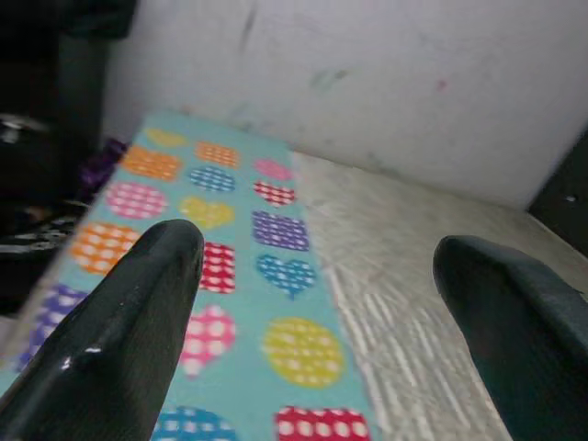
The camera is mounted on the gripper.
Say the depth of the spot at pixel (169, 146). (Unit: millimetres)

about 994mm

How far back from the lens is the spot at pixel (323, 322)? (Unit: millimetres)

about 643mm

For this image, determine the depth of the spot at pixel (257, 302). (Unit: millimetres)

about 630mm

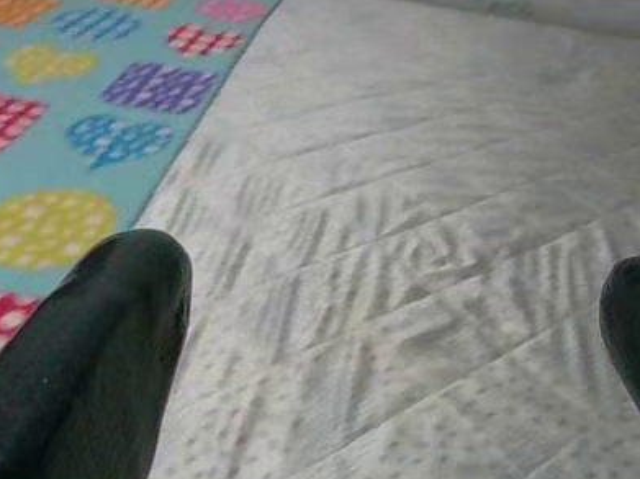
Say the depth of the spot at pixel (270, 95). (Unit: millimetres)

about 937mm

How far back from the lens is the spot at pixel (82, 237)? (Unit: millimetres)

about 658mm

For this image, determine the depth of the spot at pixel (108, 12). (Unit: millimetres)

about 1099mm

